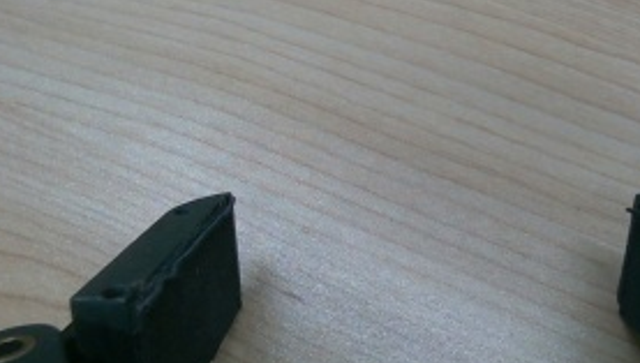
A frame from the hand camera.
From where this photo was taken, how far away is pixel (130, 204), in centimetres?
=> It's about 12.4 centimetres away.
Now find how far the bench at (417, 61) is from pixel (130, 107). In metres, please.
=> The distance is about 0.077 metres.
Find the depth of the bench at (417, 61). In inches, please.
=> It's about 5.3 inches away.
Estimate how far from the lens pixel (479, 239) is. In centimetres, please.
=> I'd estimate 11.0 centimetres.
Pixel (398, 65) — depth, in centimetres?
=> I'd say 13.6 centimetres.
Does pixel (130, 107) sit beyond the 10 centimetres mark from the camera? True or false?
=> true
